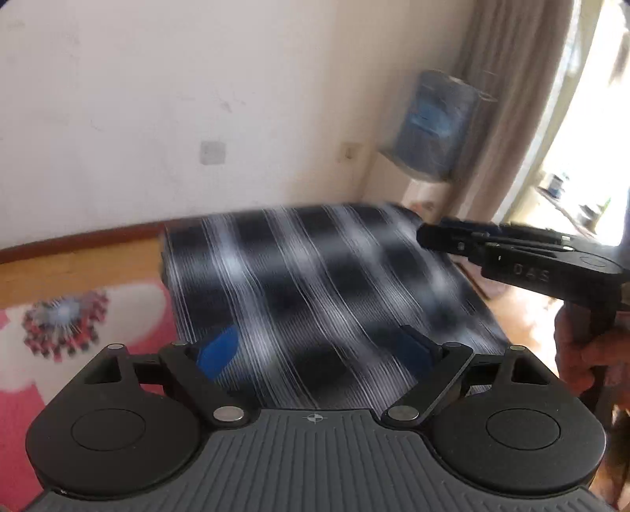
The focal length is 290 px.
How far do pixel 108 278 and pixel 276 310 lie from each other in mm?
890

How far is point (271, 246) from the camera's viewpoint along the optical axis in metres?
0.227

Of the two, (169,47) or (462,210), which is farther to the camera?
(462,210)

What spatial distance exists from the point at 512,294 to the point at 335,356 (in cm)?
130.9

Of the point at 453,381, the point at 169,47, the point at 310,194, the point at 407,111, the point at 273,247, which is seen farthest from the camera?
the point at 310,194

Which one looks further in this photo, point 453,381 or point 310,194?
point 310,194

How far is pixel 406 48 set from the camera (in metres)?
0.762

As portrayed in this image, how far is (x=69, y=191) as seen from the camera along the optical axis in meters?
0.678

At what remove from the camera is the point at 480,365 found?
8.0 centimetres

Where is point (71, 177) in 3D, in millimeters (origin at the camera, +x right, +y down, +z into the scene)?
(-747, -255, 653)

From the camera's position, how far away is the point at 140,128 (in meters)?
0.674

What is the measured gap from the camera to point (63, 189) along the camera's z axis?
66.4 centimetres

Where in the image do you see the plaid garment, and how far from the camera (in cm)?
[315,276], 21.5 cm

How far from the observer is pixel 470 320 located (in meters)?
0.214

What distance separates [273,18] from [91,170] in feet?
2.241

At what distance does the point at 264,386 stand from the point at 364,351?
0.065 meters

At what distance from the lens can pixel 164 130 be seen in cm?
71.2

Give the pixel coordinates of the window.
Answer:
(583, 130)

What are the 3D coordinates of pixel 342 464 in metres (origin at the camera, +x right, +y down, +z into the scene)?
(0.005, 0.039, 0.047)
